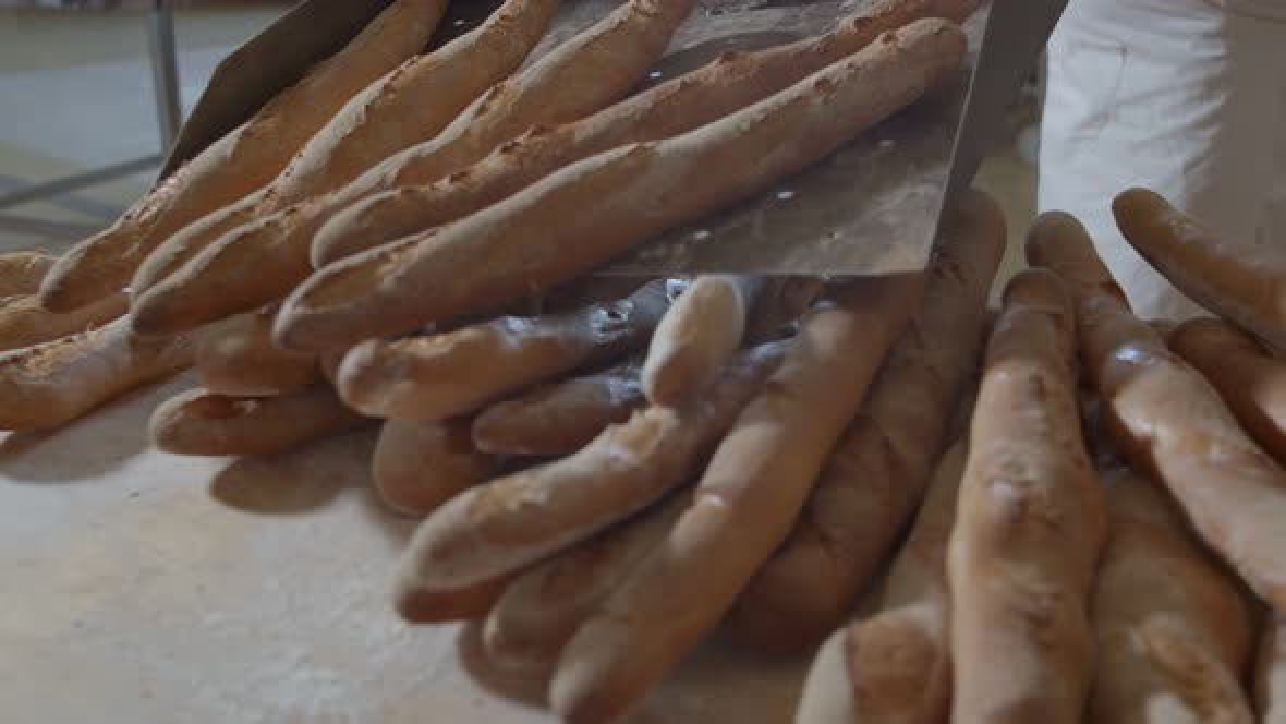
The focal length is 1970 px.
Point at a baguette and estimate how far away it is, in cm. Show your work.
Location: (615, 197)
Opposite edges: (282, 341), (962, 53)
Apparent span = sqrt((962 - 282)^2 + (341 - 53)^2) = 738 px
Actual span: about 53.0 cm
Depth = focal length * actual span / apparent span = 1970 * 53.0 / 738 = 141.5 cm
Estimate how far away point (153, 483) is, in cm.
145.3
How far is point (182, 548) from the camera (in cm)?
136.8
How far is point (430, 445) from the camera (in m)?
1.328
